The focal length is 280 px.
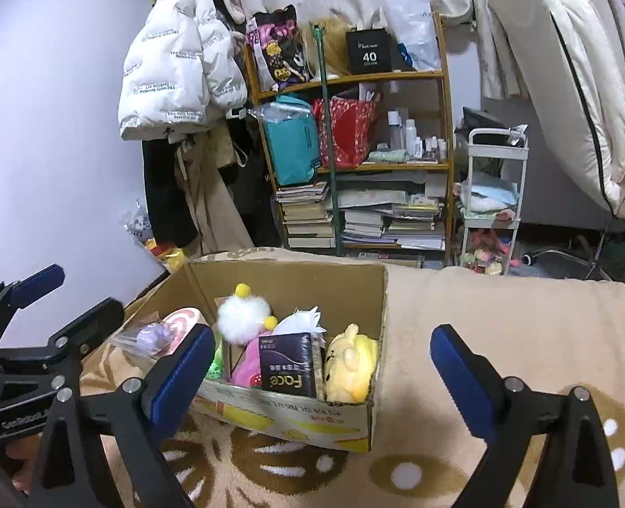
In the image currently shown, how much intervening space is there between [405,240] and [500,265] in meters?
0.39

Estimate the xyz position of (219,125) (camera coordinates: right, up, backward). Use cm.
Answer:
(-37.6, 50.8, -97.2)

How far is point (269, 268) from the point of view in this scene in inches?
11.39

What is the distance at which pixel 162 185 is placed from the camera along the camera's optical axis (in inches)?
35.87

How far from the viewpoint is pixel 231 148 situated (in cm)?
102.0

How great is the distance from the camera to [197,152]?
3.096 ft

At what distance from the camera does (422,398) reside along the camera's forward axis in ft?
0.77

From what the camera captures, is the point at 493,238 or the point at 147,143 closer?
the point at 147,143

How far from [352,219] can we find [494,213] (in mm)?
538

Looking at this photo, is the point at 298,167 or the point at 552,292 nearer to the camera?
the point at 552,292

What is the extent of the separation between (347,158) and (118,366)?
35.46 inches

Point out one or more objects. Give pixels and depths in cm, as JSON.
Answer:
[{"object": "dark tissue pack", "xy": [289, 367], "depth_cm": 19.2}, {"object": "black box", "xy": [369, 57], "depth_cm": 72.2}, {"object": "beige patterned blanket", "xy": [525, 320], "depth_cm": 27.5}]

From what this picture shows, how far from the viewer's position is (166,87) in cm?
61.4

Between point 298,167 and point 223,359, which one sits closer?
point 223,359

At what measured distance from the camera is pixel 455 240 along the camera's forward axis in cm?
98.1

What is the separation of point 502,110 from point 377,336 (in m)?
1.10

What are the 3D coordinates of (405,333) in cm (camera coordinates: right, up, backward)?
(11.3, -9.8, -31.3)

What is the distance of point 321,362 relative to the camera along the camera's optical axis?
212 mm
